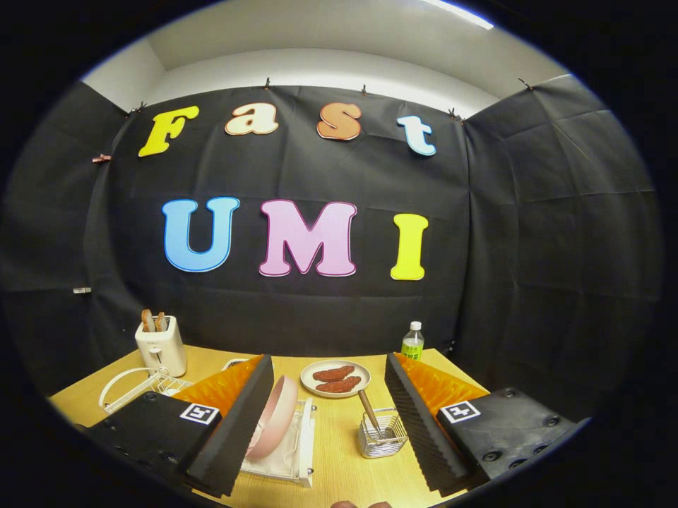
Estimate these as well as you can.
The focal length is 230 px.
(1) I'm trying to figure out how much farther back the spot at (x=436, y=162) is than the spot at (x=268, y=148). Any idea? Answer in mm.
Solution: 148mm
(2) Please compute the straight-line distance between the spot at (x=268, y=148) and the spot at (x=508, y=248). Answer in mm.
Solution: 1049mm
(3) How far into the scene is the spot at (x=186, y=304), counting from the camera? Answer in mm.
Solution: 703mm
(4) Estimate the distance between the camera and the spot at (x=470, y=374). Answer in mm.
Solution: 800mm
